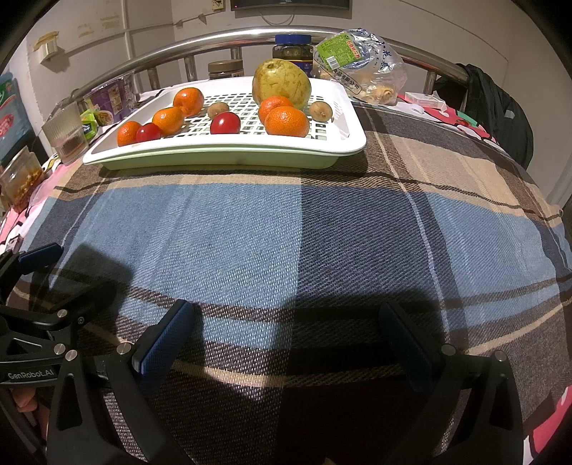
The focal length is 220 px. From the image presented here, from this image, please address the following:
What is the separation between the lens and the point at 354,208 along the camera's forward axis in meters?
0.155

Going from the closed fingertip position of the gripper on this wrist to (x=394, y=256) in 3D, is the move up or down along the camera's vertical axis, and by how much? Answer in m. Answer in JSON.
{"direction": "up", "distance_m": 0.025}

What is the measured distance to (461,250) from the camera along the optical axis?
13.0 cm

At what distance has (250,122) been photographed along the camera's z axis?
0.736 ft

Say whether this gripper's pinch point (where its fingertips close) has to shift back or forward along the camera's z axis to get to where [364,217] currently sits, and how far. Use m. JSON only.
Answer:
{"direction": "forward", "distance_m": 0.020}

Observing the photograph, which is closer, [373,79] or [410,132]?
[410,132]

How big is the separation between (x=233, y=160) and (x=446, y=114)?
0.533 m

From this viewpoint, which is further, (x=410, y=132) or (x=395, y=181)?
(x=410, y=132)

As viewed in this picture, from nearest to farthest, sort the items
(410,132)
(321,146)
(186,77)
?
(321,146) < (410,132) < (186,77)

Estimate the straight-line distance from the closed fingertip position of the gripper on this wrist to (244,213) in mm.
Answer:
66

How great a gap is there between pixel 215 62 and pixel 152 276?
1.401 ft

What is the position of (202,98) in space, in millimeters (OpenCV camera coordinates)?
(-110, -189, 236)

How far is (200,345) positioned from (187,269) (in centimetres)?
4.8

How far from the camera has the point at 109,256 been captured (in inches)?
5.05

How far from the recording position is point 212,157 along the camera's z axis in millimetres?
171

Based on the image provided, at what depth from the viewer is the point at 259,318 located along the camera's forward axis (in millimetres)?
108

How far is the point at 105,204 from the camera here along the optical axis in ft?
0.537

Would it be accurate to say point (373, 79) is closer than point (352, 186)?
No

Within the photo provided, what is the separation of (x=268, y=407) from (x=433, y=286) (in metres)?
0.118

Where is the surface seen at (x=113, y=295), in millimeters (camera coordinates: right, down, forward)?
(-113, 38, 109)

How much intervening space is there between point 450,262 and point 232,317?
0.149 m

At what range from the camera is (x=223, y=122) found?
6.88 inches

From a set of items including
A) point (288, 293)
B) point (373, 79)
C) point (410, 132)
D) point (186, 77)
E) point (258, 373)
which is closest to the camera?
point (258, 373)

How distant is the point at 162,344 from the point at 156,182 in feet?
0.532

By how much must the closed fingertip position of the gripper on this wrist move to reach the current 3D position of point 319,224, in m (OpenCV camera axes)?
(0.023, -0.046, 0.016)

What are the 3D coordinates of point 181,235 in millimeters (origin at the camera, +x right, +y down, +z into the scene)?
(-71, -2, 140)

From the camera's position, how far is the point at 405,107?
0.345m
